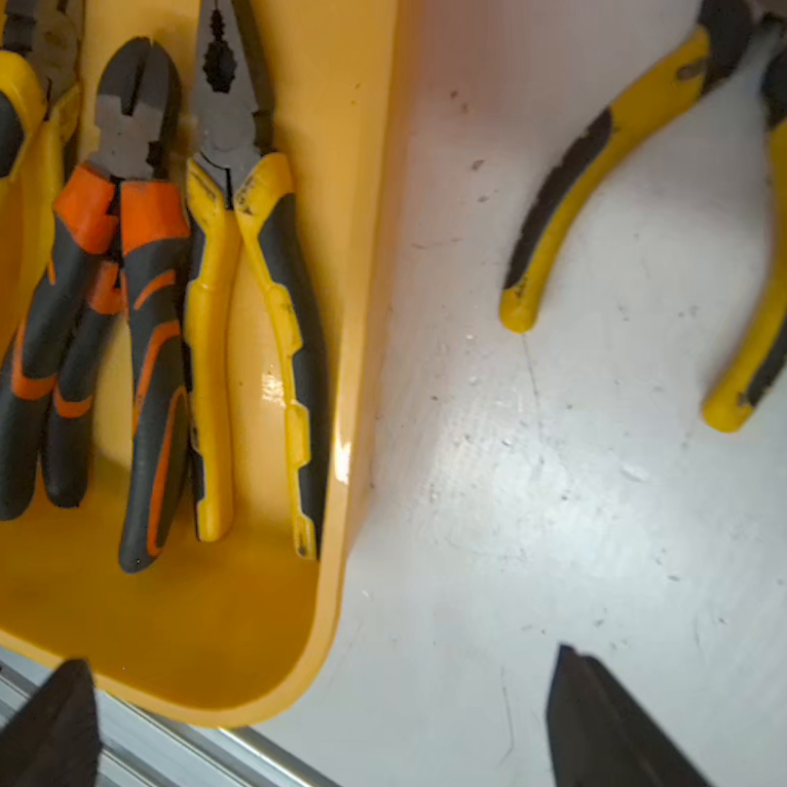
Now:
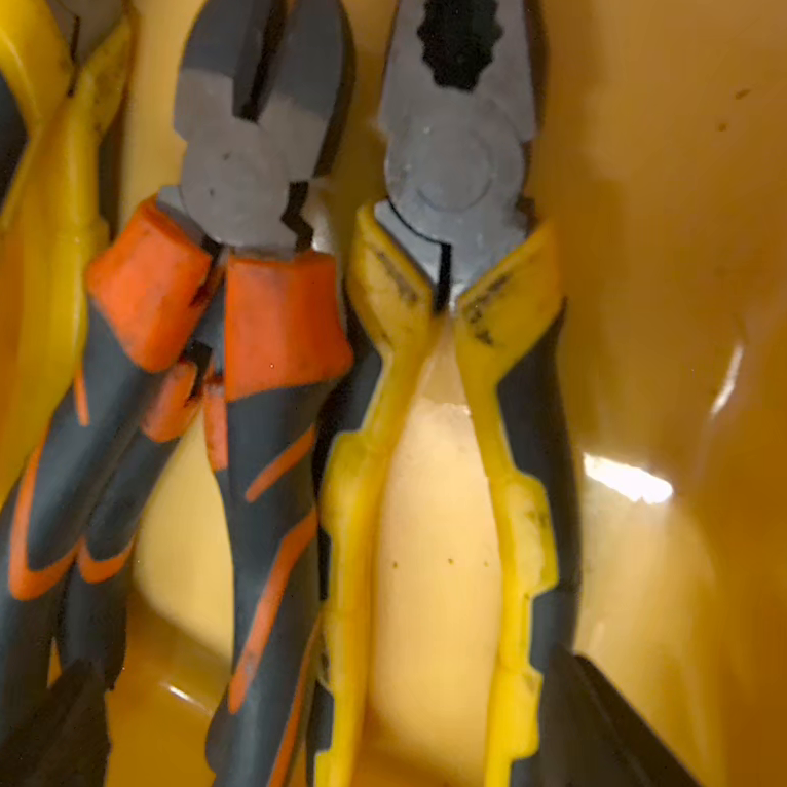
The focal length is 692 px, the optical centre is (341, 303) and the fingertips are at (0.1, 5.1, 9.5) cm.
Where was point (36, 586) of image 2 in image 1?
[28, 390]
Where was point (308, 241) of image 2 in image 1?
[161, 176]
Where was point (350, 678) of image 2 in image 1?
[214, 450]
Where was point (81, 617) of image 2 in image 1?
[57, 443]
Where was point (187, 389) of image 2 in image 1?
[112, 280]
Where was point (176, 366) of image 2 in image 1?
[103, 259]
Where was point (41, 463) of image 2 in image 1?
[30, 311]
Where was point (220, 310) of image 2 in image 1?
[120, 212]
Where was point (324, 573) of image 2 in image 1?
[188, 371]
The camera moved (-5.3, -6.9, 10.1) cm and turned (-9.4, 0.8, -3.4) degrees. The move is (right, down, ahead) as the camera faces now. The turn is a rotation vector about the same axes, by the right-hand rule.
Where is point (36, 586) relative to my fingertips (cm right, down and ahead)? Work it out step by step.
In image 1: (28, 390)
Lens distortion: small
With the camera's turn undone = (28, 390) rotated by (9.4, -0.8, 3.4) degrees = (17, 257)
Parallax in y = 257 - 586 = -329 px
Pixels from centre = 257 - 303 = -46 px
Depth = (focal length * move down - pixels from centre * move ahead) / parallax = (692 * (-6.9) - (-46) * 10.1) / (-329) = (-4774.8 - (-464.6)) / (-329) = -4310.2 / (-329) = 13.1 cm
Right of the camera ~ -5.8 cm
Down from the camera ~ 5.0 cm
From the fingertips = (right, down, depth) - fingertips = (-5.8, 5.0, 13.1) - (0.1, 5.1, 9.5) = (-5.9, -0.1, 3.6) cm
Between the fingers? no
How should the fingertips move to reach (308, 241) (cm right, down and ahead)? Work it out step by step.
In image 1: (161, 176)
Lens distortion: small
With the camera's turn undone = (161, 176) rotated by (9.4, -0.8, 3.4) degrees = (154, 42)
Parallax in y = 42 - 241 = -199 px
Pixels from centre = 42 - 303 = -261 px
Depth = (focal length * move down - pixels from centre * move ahead) / parallax = (692 * (-6.9) - (-261) * 10.1) / (-199) = (-4774.8 - (-2636.1)) / (-199) = -2138.7 / (-199) = 10.7 cm
Right of the camera = (x - centre x) * depth / focal length = (308 - 341) * 10.7 / 692 = -0.5 cm
Down from the camera = (y - centre y) * depth / focal length = (241 - 303) * 10.7 / 692 = -1.0 cm
From the fingertips = (right, down, depth) - fingertips = (-0.5, -1.0, 10.7) - (0.1, 5.1, 9.5) = (-0.6, -6.1, 1.2) cm
Between the fingers? no
